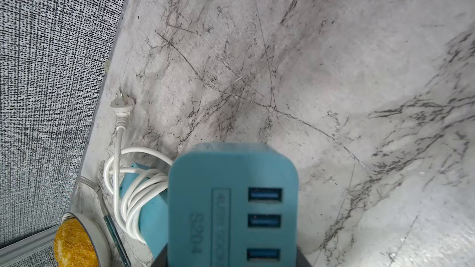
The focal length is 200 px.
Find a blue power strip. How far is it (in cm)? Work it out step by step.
Pixel: (233, 184)
Endpoints: (168, 231), (296, 233)
Apparent span = sqrt((296 - 168)^2 + (233 - 231)^2) = 128 px
True span: about 4.9 cm
Depth = focal length * true span / apparent span = 200 * 4.9 / 128 = 7.7 cm
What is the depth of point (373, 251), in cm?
17.3
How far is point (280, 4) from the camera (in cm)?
18.6
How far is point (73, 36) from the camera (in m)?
0.28
